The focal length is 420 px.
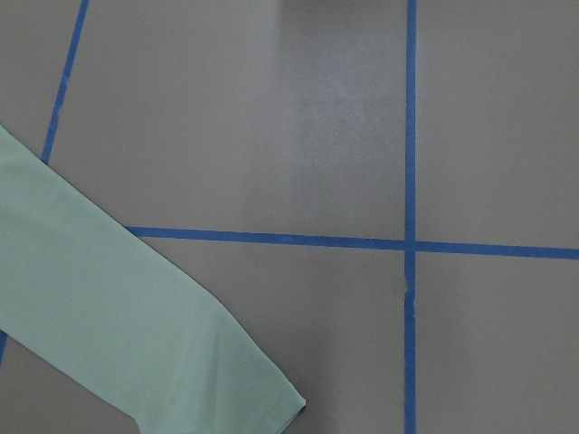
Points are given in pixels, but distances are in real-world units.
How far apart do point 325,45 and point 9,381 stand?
48.2cm

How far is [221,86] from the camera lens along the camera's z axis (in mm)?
474

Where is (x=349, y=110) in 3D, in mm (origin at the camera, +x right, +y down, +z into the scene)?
(64, -113, 452)

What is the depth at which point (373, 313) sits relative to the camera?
396 mm

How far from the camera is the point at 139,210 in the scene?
0.445 meters

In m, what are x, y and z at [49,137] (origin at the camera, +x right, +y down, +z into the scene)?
(-0.276, -0.089, 0.478)

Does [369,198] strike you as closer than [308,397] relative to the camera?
No

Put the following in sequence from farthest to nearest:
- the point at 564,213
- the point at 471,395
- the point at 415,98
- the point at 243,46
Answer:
1. the point at 243,46
2. the point at 415,98
3. the point at 564,213
4. the point at 471,395

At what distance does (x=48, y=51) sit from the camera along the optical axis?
1.674 feet

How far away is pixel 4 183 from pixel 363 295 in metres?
0.412

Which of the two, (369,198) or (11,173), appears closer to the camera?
(369,198)

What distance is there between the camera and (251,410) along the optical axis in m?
0.383

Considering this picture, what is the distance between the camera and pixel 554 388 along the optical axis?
36.6 centimetres

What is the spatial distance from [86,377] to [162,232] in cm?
15.6

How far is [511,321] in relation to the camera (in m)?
0.383

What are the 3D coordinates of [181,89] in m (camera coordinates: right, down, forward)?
(-0.125, -0.144, 0.478)

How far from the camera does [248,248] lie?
1.389 ft

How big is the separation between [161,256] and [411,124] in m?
0.294

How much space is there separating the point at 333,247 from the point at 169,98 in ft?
0.828

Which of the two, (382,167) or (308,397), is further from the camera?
(382,167)

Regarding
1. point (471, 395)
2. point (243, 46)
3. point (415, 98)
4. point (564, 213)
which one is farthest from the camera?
point (243, 46)

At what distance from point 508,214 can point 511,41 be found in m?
0.198

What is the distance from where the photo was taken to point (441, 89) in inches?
17.65
